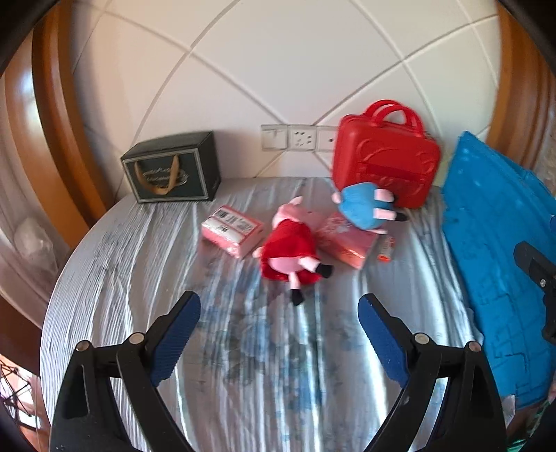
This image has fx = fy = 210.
- Is the separation between point (383, 90) and the camera under 1000 millimeters?
- yes
- Find the distance between point (244, 103) and the camera. I need it in mm. A rough figure will do. Use a full sentence.
- The range from the camera to point (244, 103) is 503 millimeters.
- depth of point (340, 270) relative to point (385, 375), how much more
I need it in mm. A rough figure will do. Use a full sentence.
- The offset in depth of point (340, 270) relative to point (385, 375) is 153 millimeters.
